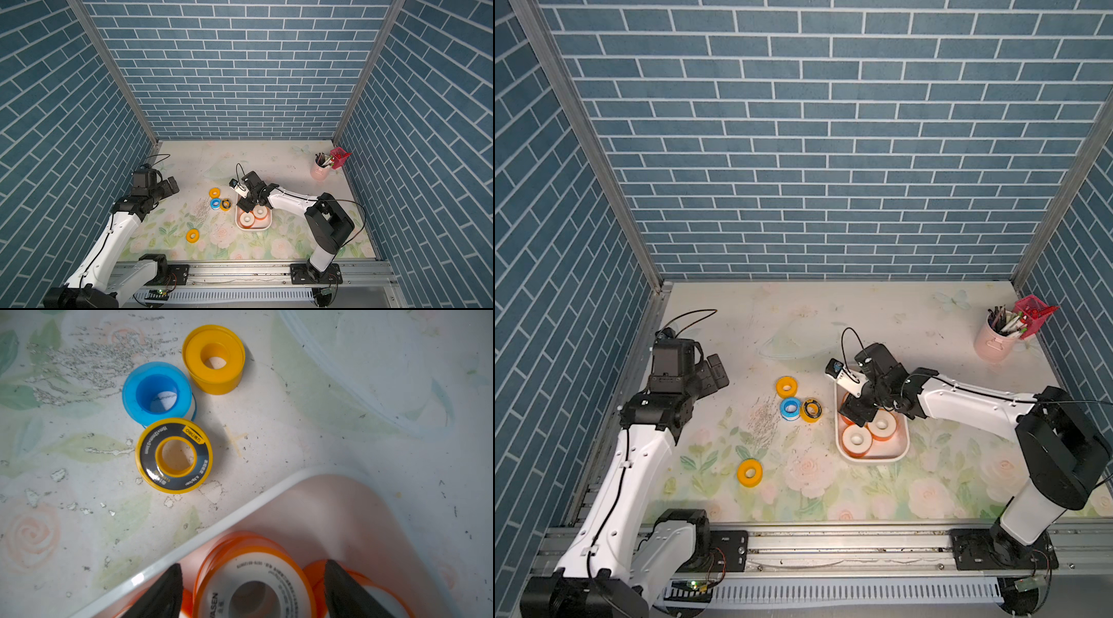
In the wrist camera image, does the gripper need to move up or down to point straight at the black-and-yellow tape roll located at (174,456)?
Up.
Approach-axis distance from fingertips to the black-and-yellow tape roll located at (174,456), please.
Approx. 8.6 cm.
To get my fingers lined up with the black-and-yellow tape roll located at (174,456), which way and how far do I move sideways?
7.0 cm to the left.
